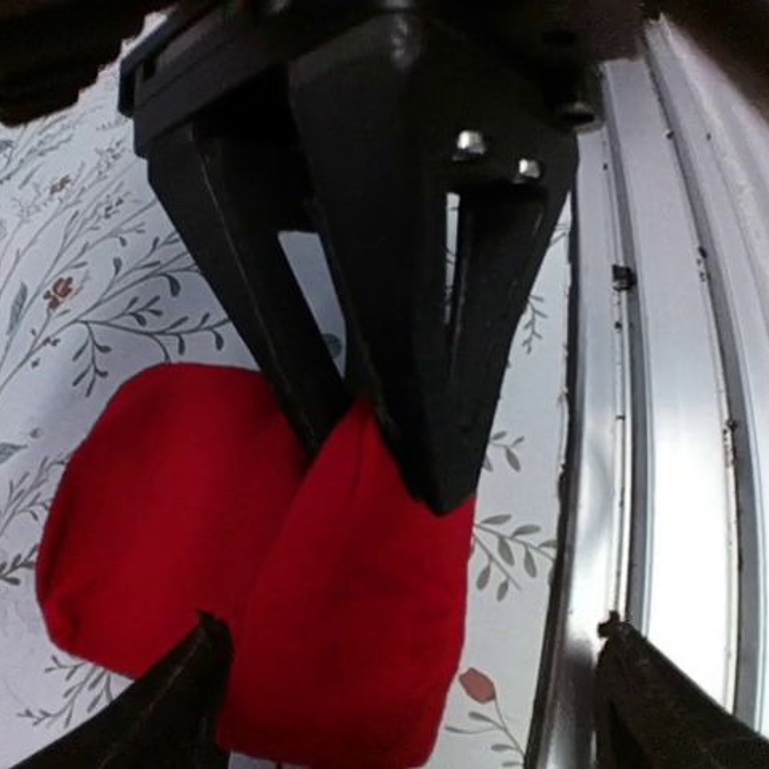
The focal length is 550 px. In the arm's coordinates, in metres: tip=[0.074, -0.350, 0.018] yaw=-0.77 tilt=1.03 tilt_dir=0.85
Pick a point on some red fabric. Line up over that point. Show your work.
Red fabric: at (189, 505)
Spot straight below the gripper: (413, 653)
Offset right in the picture ≈ -0.054 m
Offset up in the picture ≈ 0.033 m
Picture right, in the arm's axes = (cos(yaw), sin(yaw)) = (cos(-0.77), sin(-0.77)) = (0.718, -0.696)
Picture up, in the arm's axes = (-sin(yaw), cos(yaw)) = (0.696, 0.718)
Move = offset right × picture right + offset up × picture up = -0.054 × (0.718, -0.696) + 0.033 × (0.696, 0.718) = (-0.016, 0.061) m
New position = tip + move = (0.074, -0.350) + (-0.016, 0.061) = (0.058, -0.289) m
Length of the move = √((-0.016)² + 0.061²) = 0.063 m
Already lined up (within 0.02 m)? 0.063 ≥ 0.02, so no
